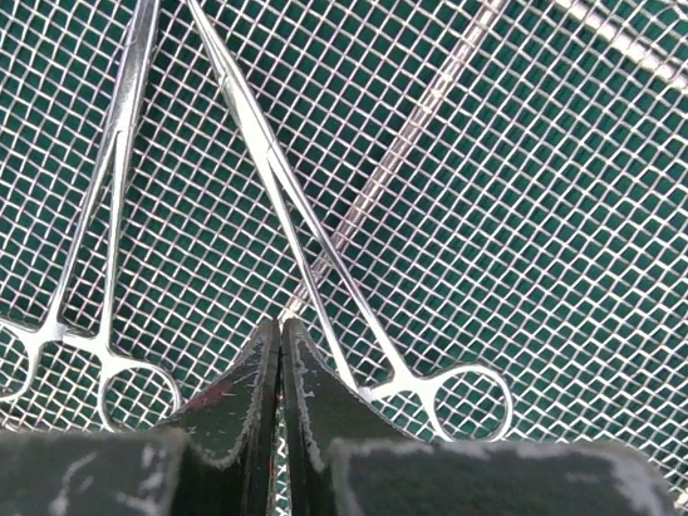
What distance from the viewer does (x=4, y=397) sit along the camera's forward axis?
0.176 metres

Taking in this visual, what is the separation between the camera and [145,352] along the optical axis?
176 mm

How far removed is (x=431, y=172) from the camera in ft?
0.542

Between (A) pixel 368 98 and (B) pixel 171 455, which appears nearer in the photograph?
(B) pixel 171 455

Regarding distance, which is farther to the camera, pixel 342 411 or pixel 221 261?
pixel 221 261

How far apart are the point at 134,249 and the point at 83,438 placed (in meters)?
0.144

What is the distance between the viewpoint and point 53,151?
0.157 metres

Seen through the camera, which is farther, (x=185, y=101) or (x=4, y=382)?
(x=4, y=382)

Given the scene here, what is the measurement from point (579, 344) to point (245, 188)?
11.8 centimetres

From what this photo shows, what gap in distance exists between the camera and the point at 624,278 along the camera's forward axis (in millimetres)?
175

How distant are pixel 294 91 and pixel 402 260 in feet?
0.199

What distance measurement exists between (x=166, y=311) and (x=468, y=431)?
10.9cm

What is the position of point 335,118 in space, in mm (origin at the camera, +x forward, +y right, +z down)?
(157, -3, -40)

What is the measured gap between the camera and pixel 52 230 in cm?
16.3

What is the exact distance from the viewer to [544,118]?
159 mm

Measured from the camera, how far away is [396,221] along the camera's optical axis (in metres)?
0.168

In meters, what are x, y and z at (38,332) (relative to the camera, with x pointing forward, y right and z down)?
(0.169, -0.100, 0.024)

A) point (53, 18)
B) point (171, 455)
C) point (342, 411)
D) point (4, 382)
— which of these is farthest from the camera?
point (4, 382)

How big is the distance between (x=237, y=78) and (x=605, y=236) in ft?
0.392

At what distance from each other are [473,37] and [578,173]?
0.050 m

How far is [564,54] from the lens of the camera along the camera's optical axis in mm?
156

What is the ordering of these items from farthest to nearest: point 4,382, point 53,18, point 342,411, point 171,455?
point 4,382 → point 53,18 → point 342,411 → point 171,455

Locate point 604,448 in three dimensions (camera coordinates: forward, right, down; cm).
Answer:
(3.5, 1.6, 1.2)
